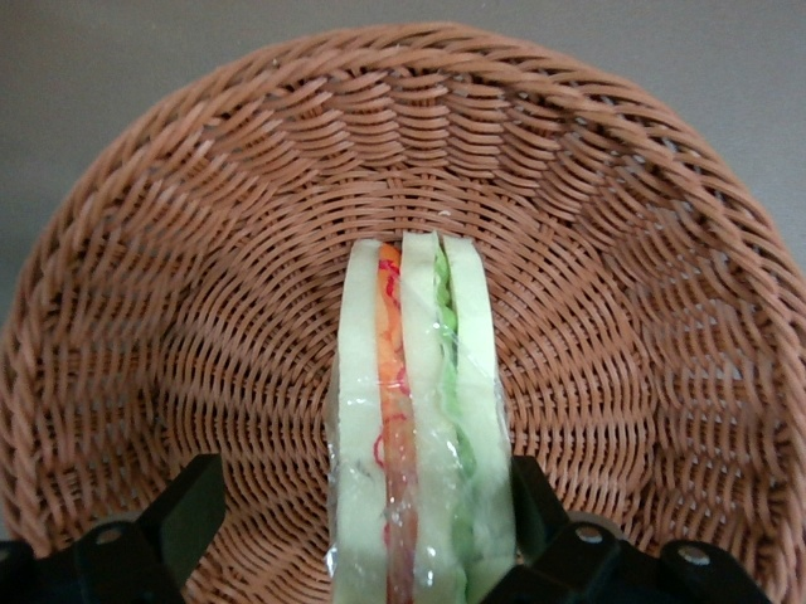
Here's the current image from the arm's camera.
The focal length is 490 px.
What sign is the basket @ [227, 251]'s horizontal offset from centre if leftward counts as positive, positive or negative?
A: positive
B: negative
A

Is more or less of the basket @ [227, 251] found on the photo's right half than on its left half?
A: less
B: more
A

